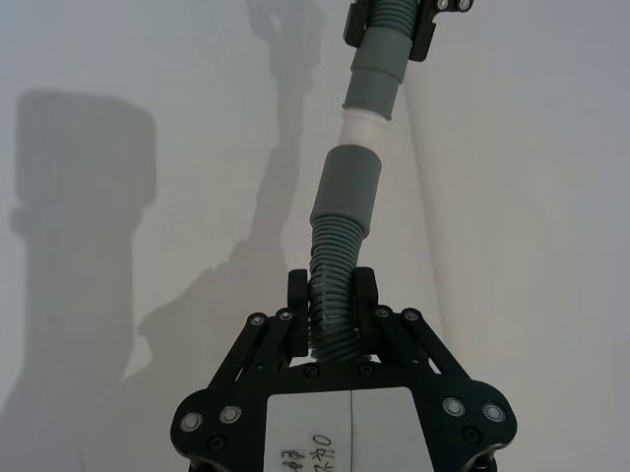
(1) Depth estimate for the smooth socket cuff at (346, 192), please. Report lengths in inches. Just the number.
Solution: 6.6
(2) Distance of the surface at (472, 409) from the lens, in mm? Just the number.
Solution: 106
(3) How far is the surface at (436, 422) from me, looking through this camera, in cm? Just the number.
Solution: 10.2
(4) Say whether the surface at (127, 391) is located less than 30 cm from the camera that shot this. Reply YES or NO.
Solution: YES.
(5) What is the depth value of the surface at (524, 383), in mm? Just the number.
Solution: 393
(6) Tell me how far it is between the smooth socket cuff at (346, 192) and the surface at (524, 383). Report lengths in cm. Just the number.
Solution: 34.6
